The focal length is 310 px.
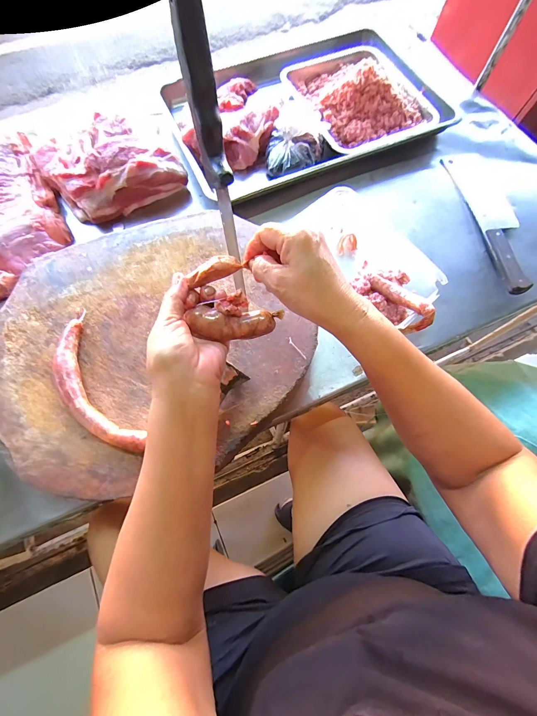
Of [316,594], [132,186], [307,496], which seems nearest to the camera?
[316,594]

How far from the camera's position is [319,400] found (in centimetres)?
50.1

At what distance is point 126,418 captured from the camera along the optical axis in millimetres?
381

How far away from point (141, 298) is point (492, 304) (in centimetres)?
59.5

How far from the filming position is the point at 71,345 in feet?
1.32

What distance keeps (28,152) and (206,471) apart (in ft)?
2.38

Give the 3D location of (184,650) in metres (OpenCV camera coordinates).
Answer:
(-0.068, 0.238, 0.253)

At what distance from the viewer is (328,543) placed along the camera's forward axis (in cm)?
45.3

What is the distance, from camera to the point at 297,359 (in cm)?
41.9

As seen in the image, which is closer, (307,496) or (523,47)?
(307,496)

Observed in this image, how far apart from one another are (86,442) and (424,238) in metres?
0.66

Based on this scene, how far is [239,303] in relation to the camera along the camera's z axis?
1.039 ft

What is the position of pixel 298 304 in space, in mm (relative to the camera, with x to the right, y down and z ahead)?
(28, -50, 289)

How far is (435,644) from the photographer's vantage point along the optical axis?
21.8 centimetres

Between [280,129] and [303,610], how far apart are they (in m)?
0.79

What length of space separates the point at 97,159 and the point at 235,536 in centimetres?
103.1

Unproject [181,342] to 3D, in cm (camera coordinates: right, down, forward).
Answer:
(-7.8, -1.4, 28.0)

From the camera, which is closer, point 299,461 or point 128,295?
point 128,295

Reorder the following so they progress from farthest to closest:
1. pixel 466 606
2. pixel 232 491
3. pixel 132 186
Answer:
pixel 232 491 > pixel 132 186 > pixel 466 606

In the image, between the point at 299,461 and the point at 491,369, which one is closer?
the point at 299,461

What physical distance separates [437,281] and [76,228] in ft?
2.22

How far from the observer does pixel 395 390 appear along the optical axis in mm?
306

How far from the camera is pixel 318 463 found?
20.67 inches
